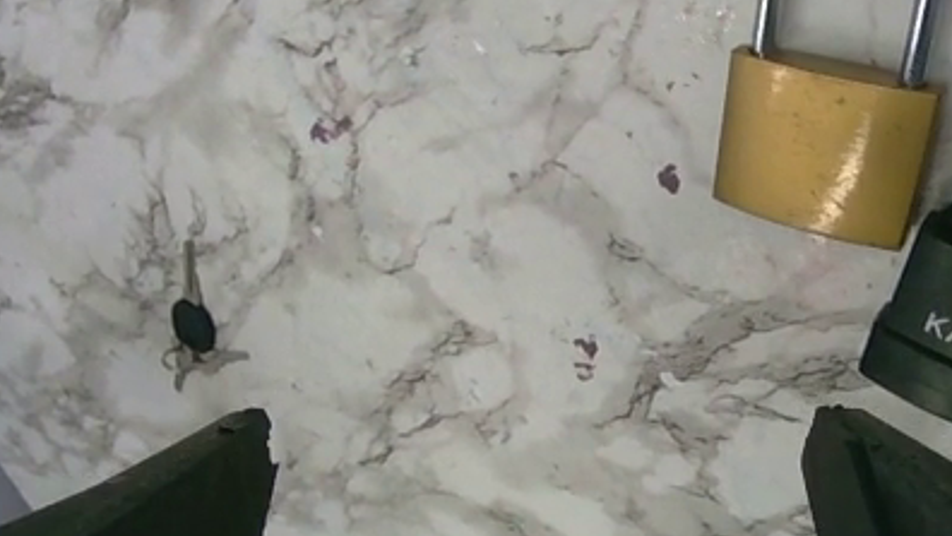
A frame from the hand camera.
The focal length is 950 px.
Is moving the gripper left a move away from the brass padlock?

yes

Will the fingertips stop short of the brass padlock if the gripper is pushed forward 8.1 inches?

no

